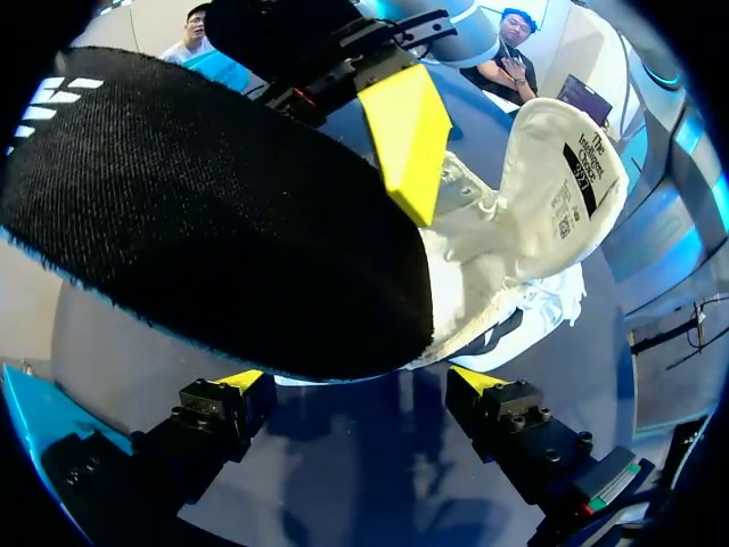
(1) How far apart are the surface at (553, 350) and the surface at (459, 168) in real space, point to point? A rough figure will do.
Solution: 8 in
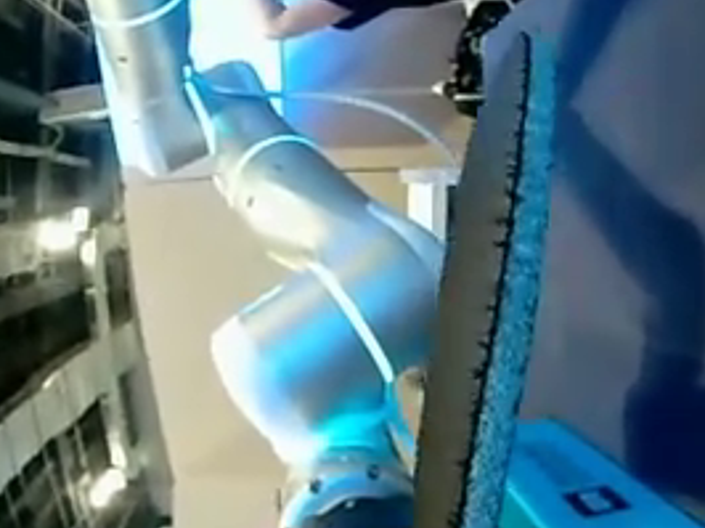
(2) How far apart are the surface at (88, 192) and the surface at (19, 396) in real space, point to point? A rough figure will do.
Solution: 85 in
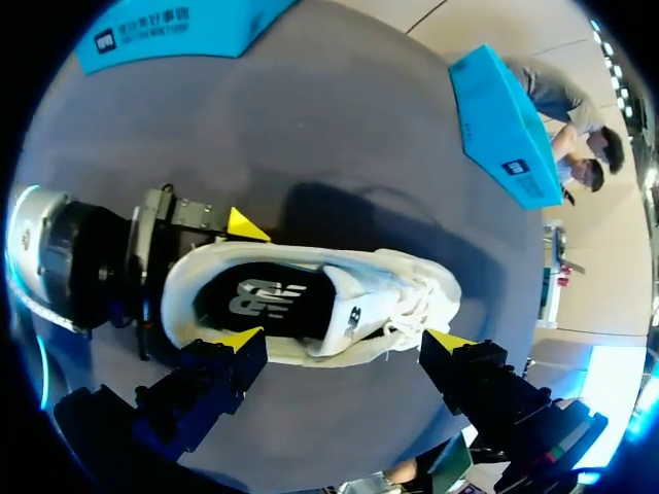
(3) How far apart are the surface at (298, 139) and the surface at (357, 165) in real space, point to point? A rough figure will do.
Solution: 3 in
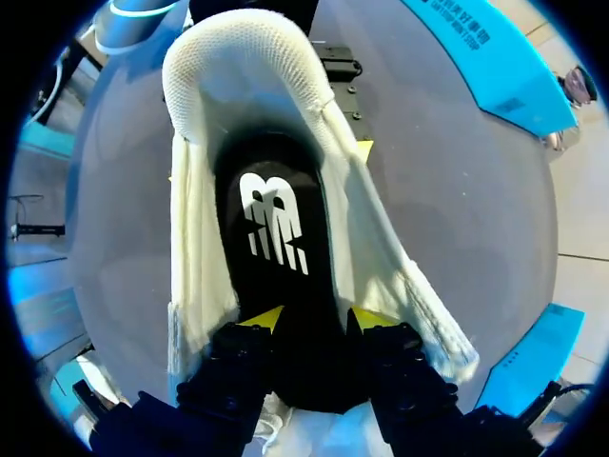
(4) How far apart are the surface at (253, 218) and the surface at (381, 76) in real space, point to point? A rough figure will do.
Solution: 7 in
